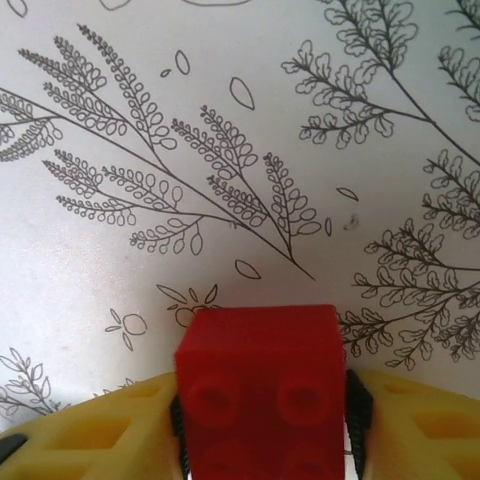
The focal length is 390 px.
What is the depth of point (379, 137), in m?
0.08
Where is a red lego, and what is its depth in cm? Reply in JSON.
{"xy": [261, 370], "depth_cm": 7.3}
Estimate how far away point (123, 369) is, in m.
0.10
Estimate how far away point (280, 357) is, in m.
0.07
